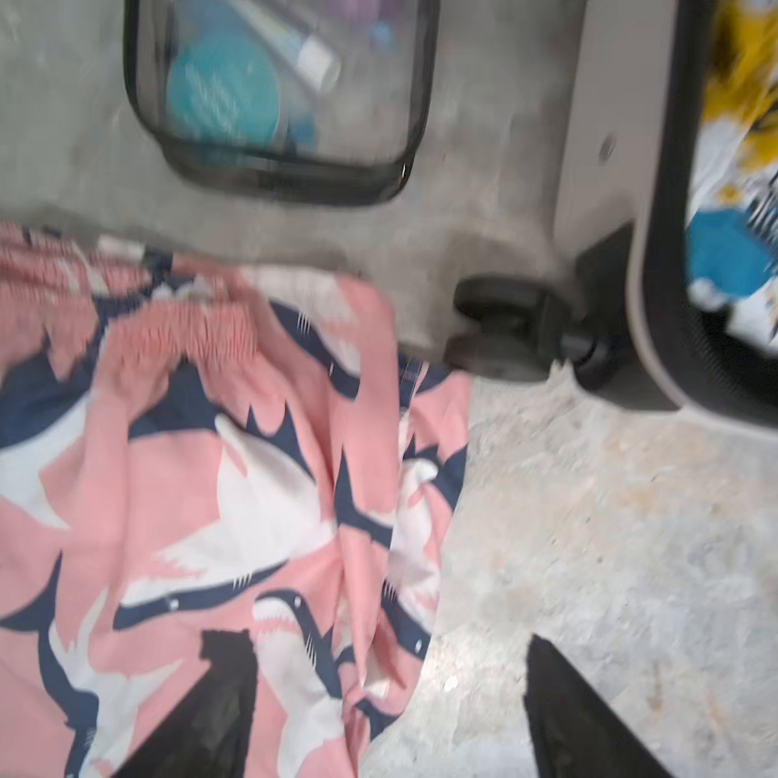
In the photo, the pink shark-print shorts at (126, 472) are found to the left of the gripper.
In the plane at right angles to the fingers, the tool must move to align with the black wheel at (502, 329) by 0.06 meters right and 0.02 meters up.
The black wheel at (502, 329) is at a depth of 0.22 meters.
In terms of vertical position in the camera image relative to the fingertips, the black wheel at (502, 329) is further up.
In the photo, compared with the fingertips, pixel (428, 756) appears lower.
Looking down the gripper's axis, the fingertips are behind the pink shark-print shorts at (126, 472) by 0.09 meters.
